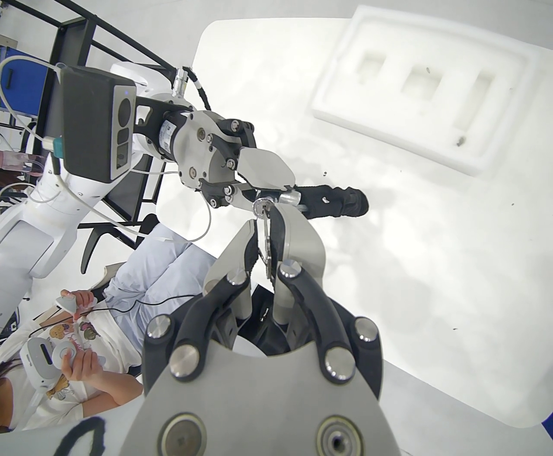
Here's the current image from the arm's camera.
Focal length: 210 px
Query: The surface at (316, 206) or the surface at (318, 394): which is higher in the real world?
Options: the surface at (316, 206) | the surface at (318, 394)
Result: the surface at (318, 394)
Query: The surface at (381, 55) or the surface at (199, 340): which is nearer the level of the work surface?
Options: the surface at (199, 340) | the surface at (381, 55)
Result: the surface at (381, 55)
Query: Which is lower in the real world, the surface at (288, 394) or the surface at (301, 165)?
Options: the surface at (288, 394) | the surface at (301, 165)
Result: the surface at (301, 165)
